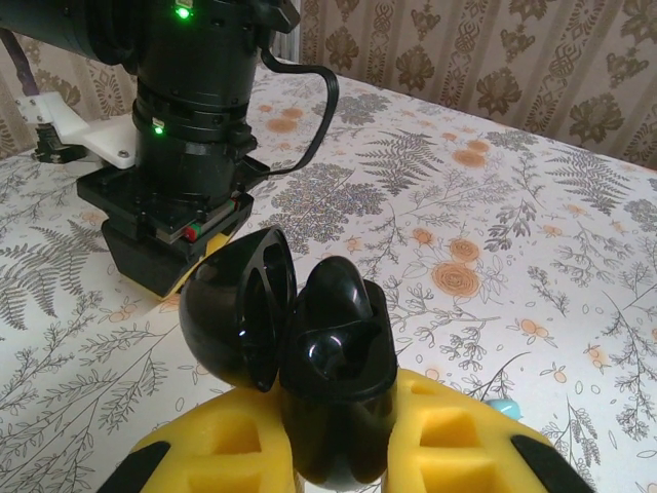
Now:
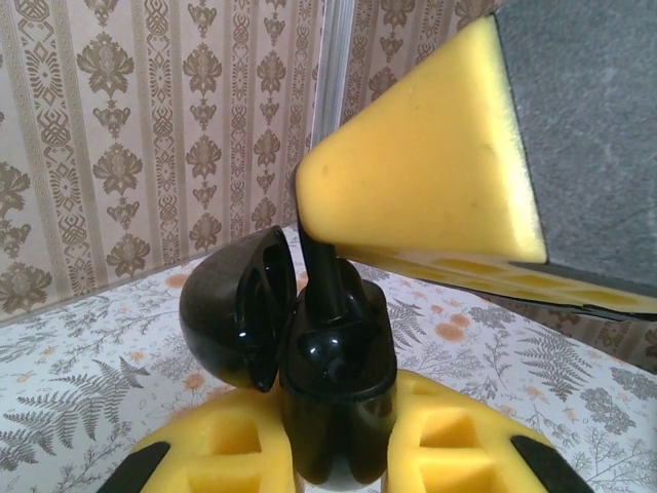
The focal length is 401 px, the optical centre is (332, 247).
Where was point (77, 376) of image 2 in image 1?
[13, 247]
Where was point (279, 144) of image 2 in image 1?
out of view
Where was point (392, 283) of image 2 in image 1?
[392, 114]
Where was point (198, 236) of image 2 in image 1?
hidden
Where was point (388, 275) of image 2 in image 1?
[386, 106]
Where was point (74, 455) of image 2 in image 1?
[31, 336]
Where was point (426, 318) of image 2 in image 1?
[439, 147]
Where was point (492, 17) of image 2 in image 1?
moved
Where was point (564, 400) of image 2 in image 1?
[608, 214]
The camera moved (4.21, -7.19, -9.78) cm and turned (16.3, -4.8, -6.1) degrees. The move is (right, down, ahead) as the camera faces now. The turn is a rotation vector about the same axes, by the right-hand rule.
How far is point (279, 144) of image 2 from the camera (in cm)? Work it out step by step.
In image 1: out of view, so can't triangulate
Depth ≈ 78.6 cm
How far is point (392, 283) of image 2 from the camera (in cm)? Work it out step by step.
In image 1: (392, 114)
Lens distortion: small
Corrected for the turn = (392, 114) rotated by (-16.3, 4.8, 6.1) degrees = (431, 240)
Disparity in y = 240 - 283 = -43 px
Pixels from centre = 240 - 247 = -7 px
Depth = (focal length · move down - pixels from centre · move ahead) / disparity = (401 · (-7.19) - (-7) · (-9.78)) / (-43) = (-2883.19 - 68.46) / (-43) = -2951.65 / (-43) = 68.6 cm
